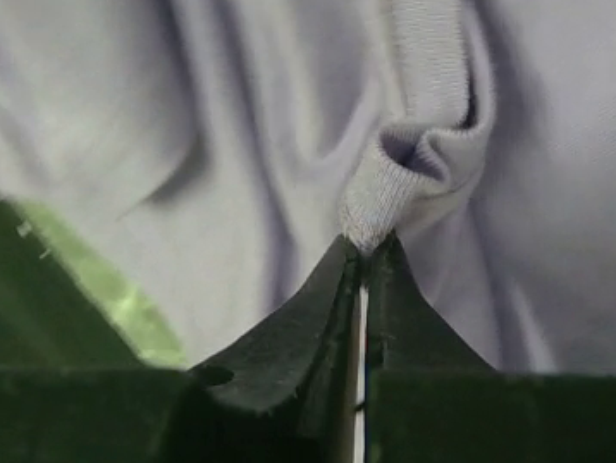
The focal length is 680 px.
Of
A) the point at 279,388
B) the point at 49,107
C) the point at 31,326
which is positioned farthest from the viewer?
the point at 31,326

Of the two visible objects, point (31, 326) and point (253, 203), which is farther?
point (31, 326)

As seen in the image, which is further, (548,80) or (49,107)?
(49,107)

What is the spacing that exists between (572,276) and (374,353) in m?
0.074

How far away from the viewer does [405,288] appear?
0.364 ft

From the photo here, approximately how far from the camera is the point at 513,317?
164 millimetres

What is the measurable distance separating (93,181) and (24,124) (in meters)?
0.033

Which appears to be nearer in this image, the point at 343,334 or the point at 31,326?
the point at 343,334

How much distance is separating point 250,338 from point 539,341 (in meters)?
0.094

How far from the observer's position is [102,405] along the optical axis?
3.5cm

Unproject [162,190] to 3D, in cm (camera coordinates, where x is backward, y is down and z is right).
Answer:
(-21.7, -1.3, -4.5)

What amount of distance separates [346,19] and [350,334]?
0.242 ft

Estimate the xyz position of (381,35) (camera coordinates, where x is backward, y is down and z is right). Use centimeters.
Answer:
(-13.7, -4.1, 1.5)

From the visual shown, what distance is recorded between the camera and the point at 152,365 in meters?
0.301

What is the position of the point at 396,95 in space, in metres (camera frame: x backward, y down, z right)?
(-0.142, -0.029, 0.019)

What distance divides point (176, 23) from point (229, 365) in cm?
11.4

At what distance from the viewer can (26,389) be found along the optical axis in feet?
0.120

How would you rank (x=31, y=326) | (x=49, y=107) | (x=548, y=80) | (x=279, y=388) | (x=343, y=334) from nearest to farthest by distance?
(x=279, y=388) → (x=343, y=334) → (x=548, y=80) → (x=49, y=107) → (x=31, y=326)

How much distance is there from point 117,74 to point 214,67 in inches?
0.91

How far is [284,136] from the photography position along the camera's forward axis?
0.561 ft

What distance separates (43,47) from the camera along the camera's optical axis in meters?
0.171

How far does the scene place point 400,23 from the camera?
134mm

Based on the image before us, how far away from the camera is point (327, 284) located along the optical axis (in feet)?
0.375
